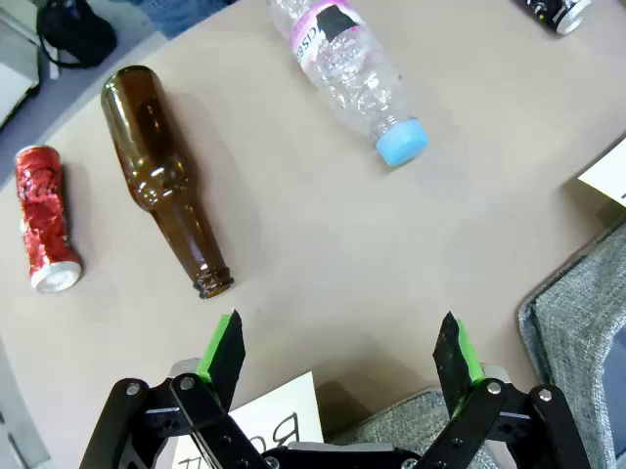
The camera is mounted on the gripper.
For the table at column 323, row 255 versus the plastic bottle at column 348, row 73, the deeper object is the table.
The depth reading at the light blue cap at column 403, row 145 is 20.6 centimeters.
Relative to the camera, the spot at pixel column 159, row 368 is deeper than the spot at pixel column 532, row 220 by 3.5 centimeters.
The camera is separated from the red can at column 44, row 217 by 24.9 centimeters.
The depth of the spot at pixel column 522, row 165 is 22.8 centimeters.
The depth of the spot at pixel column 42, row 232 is 24.4 centimeters.
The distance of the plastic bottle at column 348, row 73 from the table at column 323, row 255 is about 12.4 centimeters.
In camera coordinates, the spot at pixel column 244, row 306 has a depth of 25.2 centimeters.
